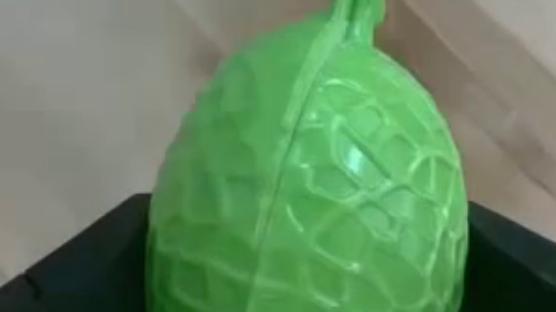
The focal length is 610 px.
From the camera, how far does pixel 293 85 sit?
0.086m

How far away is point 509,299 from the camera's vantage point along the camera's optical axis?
0.295ft

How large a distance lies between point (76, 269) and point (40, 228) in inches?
3.85

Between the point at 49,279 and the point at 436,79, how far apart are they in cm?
11.7

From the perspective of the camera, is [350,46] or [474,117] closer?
[350,46]

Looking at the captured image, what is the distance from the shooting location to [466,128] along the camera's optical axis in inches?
6.37

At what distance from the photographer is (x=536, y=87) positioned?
161mm

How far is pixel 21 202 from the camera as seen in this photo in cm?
16.5

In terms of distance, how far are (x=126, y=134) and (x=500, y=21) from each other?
0.103 meters

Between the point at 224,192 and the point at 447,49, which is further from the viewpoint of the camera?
the point at 447,49

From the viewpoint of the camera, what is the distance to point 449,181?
0.300 ft

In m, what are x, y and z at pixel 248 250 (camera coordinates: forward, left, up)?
(0.081, 0.004, -0.012)

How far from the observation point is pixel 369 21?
0.337ft

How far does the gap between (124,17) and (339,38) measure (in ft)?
0.283

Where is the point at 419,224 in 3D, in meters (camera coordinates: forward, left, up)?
(0.085, -0.019, -0.009)

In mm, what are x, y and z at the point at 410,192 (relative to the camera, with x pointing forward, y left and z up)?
(85, -18, -5)

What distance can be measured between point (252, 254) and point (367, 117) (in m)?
0.024

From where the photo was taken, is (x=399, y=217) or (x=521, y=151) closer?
(x=399, y=217)

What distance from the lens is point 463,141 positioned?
162mm

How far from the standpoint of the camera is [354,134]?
8.4 cm
